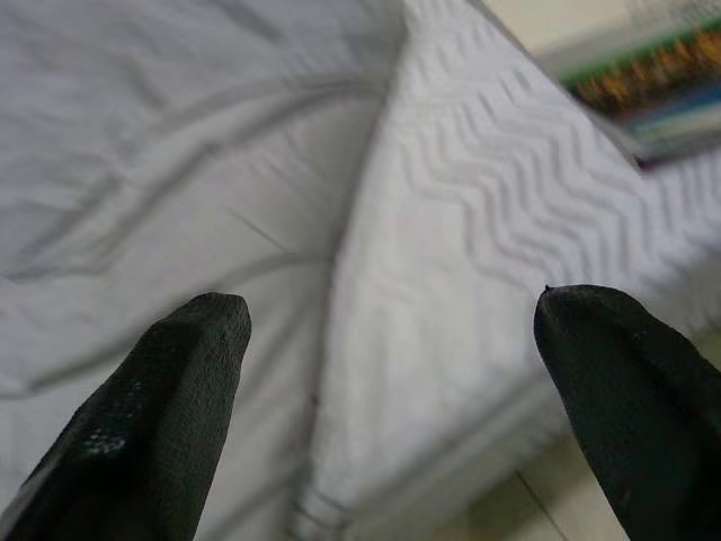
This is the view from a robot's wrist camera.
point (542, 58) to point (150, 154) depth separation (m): 0.063
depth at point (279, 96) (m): 0.302
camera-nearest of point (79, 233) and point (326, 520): point (326, 520)
